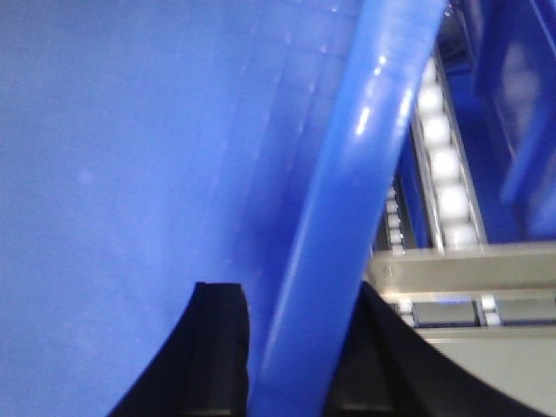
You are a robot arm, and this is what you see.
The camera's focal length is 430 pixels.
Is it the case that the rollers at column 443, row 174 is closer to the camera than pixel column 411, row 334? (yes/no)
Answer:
No.
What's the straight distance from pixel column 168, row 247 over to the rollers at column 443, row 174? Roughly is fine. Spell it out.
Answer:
Twenty-five centimetres.
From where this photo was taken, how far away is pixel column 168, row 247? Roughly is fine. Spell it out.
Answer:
Twenty-five centimetres.
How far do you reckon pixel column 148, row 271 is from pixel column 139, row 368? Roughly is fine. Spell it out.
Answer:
Five centimetres.
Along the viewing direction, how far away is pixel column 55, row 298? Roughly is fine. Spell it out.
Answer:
Twenty-six centimetres.
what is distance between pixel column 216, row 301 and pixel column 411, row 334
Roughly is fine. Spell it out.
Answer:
Four centimetres.
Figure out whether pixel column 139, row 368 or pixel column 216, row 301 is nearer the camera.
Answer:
Pixel column 216, row 301.
